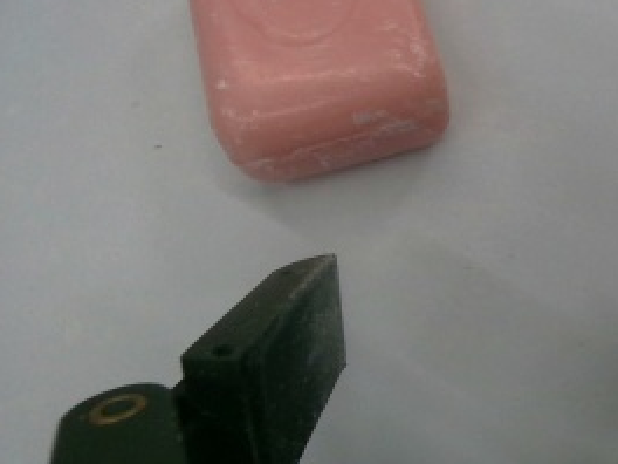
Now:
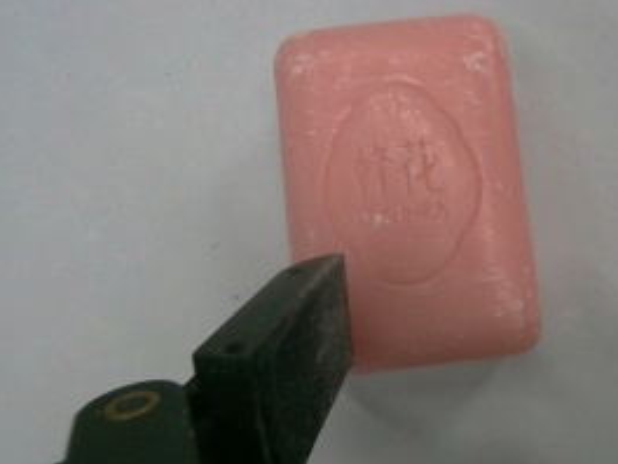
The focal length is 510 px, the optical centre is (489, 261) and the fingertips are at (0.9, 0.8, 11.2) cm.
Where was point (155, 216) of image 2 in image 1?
[78, 87]
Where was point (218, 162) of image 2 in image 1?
[137, 35]
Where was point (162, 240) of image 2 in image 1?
[85, 106]
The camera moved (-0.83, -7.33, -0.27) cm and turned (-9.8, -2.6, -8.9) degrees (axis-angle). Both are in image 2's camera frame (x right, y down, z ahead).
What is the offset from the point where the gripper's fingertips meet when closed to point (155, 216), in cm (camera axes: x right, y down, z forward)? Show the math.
In image 1: (78, 87)
Lens distortion: small
Corrected for the turn = (78, 87) rotated by (9.8, 2.6, 8.9) degrees = (121, -74)
Parallax in y = -74 − 216 = -290 px
Pixels from centre = -74 − 261 = -335 px
Depth = (focal length × move down − pixels from centre × move ahead) ÷ parallax = (510 × (-7.33) − (-335) × (-0.27)) ÷ (-290) = (-3738.3 − 90.45) ÷ (-290) = -3828.75 ÷ (-290) = 13.2 cm
Right of the camera = (x − centre x) × depth ÷ focal length = (155 − 489) × 13.2 ÷ 510 = -8.6 cm
Down from the camera = (y − centre y) × depth ÷ focal length = (216 − 261) × 13.2 ÷ 510 = -1.2 cm
Offset = (right, down, depth) − fingertips = (-8.6, -1.2, 13.2) − (0.9, 0.8, 11.2) = (-9.5, -2.0, 2.0) cm
Between the fingers? no
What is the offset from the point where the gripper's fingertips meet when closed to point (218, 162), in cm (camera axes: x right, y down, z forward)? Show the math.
In image 1: (137, 35)
Lens distortion: small
Corrected for the turn = (137, 35) rotated by (9.8, 2.6, 8.9) degrees = (184, -126)
Parallax in y = -126 − 162 = -288 px
Pixels from centre = -126 − 261 = -387 px
Depth = (focal length × move down − pixels from centre × move ahead) ÷ parallax = (510 × (-7.33) − (-387) × (-0.27)) ÷ (-288) = (-3738.3 − 104.49) ÷ (-288) = -3842.79 ÷ (-288) = 13.3 cm
Right of the camera = (x − centre x) × depth ÷ focal length = (218 − 489) × 13.3 ÷ 510 = -7.1 cm
Down from the camera = (y − centre y) × depth ÷ focal length = (162 − 261) × 13.3 ÷ 510 = -2.6 cm
Offset = (right, down, depth) − fingertips = (-7.1, -2.6, 13.3) − (0.9, 0.8, 11.2) = (-8.0, -3.4, 2.1) cm
Between the fingers? no
